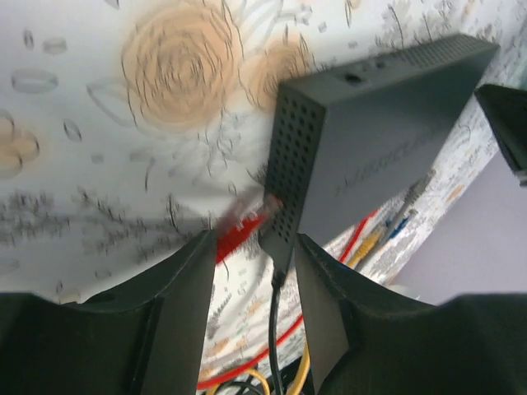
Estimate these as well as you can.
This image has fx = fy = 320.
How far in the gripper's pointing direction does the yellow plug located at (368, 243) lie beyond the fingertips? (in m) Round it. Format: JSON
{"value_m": 0.11}
